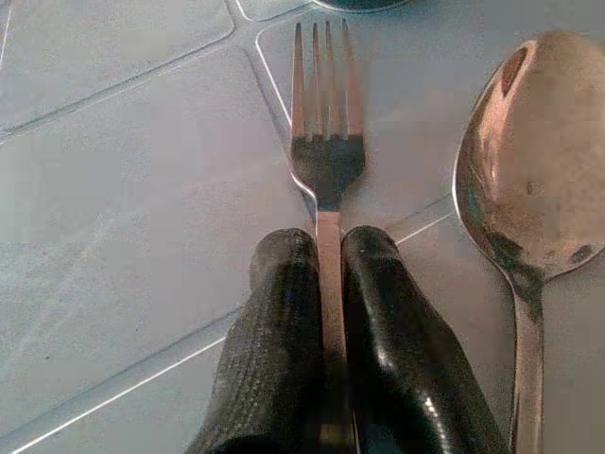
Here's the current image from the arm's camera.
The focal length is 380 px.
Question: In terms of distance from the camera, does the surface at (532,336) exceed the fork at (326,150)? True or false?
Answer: false

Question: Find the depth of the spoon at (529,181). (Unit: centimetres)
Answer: 10.6 centimetres

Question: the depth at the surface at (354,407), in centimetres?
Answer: 7.2 centimetres

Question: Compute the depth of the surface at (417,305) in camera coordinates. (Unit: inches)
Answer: 2.6 inches

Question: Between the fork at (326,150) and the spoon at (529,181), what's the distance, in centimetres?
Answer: 5.8 centimetres

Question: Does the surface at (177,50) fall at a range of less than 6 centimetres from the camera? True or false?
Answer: false

